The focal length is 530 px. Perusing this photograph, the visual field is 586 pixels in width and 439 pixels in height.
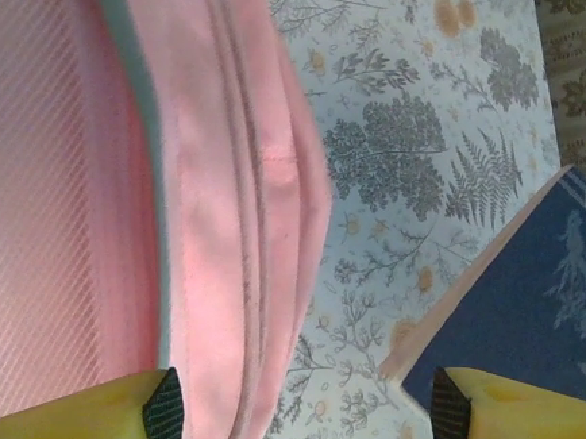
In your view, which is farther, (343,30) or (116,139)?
(343,30)

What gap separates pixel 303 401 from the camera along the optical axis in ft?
1.089

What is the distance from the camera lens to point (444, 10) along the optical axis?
49.0 centimetres

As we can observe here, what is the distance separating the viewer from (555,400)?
0.077 metres

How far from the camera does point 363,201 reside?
1.269ft

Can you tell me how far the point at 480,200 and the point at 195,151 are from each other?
395 millimetres

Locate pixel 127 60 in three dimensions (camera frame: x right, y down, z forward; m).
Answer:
(-0.044, -0.043, 0.139)

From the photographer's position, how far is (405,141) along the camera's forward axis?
42.8 cm

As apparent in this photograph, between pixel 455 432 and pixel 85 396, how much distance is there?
5.7 cm

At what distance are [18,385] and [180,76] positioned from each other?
9.5 cm

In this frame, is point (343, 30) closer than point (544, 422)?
No

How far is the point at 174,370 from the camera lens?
0.298ft

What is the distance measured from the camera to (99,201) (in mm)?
142

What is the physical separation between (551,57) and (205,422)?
709mm

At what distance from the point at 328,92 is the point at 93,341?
0.275m

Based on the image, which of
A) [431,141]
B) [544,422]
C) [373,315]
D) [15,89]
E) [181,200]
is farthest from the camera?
[431,141]

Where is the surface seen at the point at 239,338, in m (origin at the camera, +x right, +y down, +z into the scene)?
(-0.018, 0.039, 0.175)

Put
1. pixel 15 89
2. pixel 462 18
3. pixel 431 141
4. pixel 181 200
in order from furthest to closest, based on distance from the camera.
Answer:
pixel 462 18 → pixel 431 141 → pixel 181 200 → pixel 15 89

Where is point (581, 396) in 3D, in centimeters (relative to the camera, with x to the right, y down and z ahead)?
(12.2, 7.5, 22.2)

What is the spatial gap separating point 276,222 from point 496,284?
0.097 m

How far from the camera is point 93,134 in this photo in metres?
0.142

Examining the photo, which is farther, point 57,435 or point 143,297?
point 143,297

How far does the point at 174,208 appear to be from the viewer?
15.4 cm
